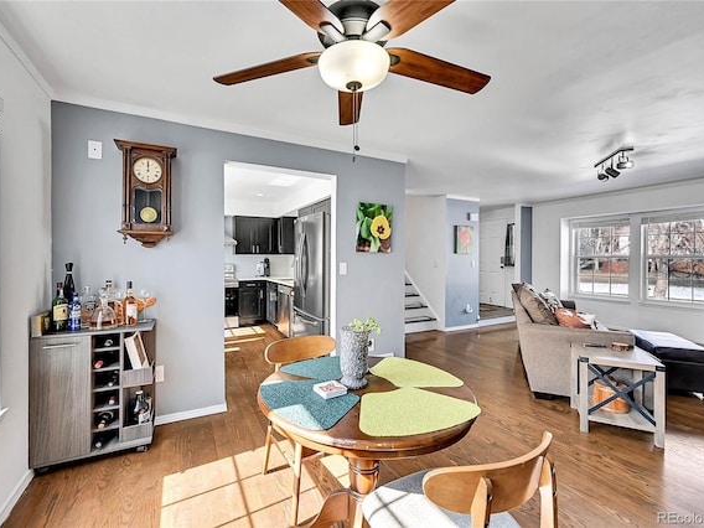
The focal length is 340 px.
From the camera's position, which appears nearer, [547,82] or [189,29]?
[189,29]

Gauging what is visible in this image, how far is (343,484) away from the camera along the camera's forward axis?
1.94m

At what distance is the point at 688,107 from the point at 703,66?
708 millimetres

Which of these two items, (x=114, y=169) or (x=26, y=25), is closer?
(x=26, y=25)

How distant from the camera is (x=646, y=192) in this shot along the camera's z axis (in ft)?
17.8

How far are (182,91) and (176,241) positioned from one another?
107 centimetres

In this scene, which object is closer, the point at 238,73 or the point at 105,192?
the point at 238,73

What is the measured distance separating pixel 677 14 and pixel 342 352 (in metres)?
2.15

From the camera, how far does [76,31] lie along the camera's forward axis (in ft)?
5.45

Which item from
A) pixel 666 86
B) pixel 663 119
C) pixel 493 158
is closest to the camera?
pixel 666 86

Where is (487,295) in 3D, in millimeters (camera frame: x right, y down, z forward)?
(3220, 754, 8216)

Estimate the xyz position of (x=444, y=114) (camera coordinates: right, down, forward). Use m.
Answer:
(0.73, -1.18, 2.72)

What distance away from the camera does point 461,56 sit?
1.91 meters

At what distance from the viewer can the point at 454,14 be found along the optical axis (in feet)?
5.16

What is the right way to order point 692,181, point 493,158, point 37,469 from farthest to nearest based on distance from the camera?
point 692,181 → point 493,158 → point 37,469

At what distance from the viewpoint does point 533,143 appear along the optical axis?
3385mm

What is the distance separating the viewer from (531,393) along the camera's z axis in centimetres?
335

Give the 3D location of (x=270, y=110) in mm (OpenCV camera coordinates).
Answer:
(-626, -1174, 2588)

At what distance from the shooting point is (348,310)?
11.4 feet

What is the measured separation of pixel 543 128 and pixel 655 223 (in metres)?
4.04

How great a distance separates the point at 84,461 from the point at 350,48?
273cm

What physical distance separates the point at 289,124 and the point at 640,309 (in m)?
6.15

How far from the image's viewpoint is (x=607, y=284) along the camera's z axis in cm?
615
